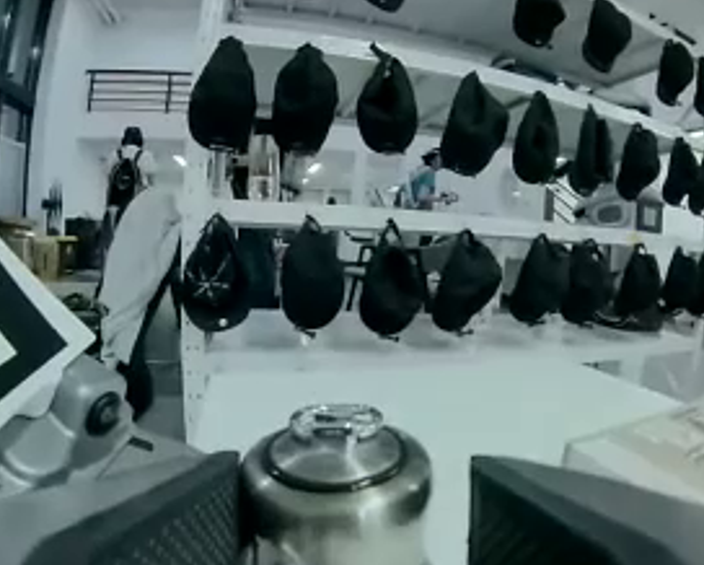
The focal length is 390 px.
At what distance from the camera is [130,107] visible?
17.701ft

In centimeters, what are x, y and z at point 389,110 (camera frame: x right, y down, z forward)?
(8.6, -39.4, 84.4)

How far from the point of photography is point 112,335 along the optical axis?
3.792 feet

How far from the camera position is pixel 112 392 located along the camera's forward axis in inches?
4.97

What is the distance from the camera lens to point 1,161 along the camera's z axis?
4146 millimetres

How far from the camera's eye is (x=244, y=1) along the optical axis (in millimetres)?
1276

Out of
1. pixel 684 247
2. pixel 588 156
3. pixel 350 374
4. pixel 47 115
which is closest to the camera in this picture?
pixel 350 374

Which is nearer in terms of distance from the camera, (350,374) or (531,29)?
(350,374)

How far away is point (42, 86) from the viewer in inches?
178.97

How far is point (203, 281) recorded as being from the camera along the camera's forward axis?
0.809 meters

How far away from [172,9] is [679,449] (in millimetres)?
7597

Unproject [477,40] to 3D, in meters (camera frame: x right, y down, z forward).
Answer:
(0.543, -1.043, 1.471)

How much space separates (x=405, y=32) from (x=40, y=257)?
5.148 meters

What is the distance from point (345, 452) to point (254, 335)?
0.993 meters

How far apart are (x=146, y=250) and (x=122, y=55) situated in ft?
20.359

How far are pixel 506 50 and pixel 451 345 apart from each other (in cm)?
134.8

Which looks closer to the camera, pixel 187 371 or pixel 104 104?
pixel 187 371

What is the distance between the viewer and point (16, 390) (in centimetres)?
9.3

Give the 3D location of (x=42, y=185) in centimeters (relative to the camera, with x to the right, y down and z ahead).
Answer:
(-456.4, -138.4, 479.9)

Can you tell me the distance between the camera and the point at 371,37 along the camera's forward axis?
4.772ft

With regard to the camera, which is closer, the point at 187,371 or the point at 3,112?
the point at 187,371

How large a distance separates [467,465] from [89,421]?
31.4cm

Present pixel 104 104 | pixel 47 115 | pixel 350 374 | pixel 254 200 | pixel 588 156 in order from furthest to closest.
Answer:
pixel 104 104 → pixel 47 115 → pixel 588 156 → pixel 254 200 → pixel 350 374
